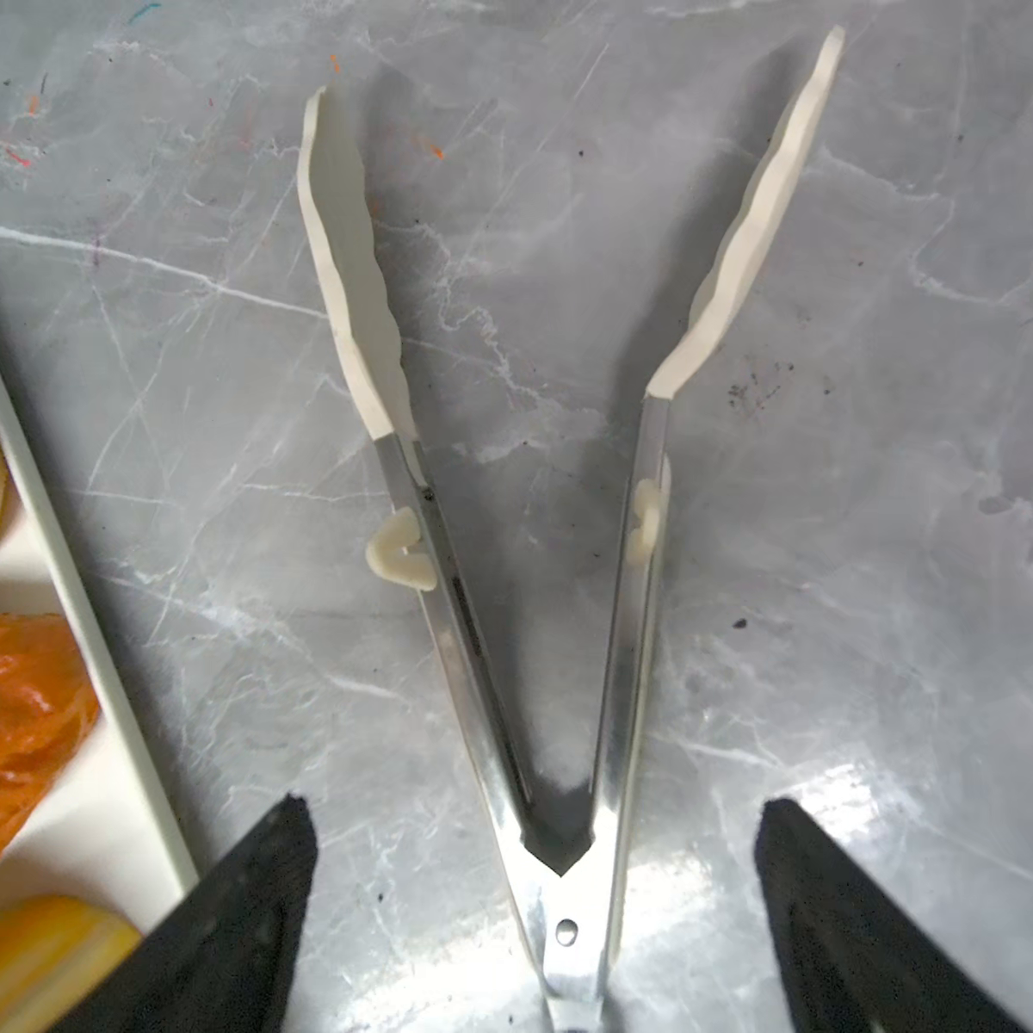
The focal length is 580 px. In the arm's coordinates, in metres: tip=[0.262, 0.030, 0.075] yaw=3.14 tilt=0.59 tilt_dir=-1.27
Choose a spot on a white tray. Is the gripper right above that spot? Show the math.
White tray: pixel (99, 848)
Going straight down, the gripper lands at: (572, 718)
Offset right in the picture ≈ -0.143 m
Offset up in the picture ≈ -0.040 m
Picture right, in the arm's axes = (cos(yaw), sin(yaw)) = (cos(3.14), sin(3.14)) = (-1.000, 0.002)
Picture up, in the arm's axes = (-sin(yaw), cos(yaw)) = (-0.002, -1.000)
Move = offset right × picture right + offset up × picture up = -0.143 × (-1.000, 0.002) + (-0.040) × (-0.002, -1.000) = (0.143, 0.040) m
Goal = tip + move = (0.262, 0.030) + (0.143, 0.040) = (0.405, 0.070) m
Distance to move = √(0.143² + 0.040²) = 0.148 m
Lined up (within 0.02 m)? 0.148 ≥ 0.02, so no
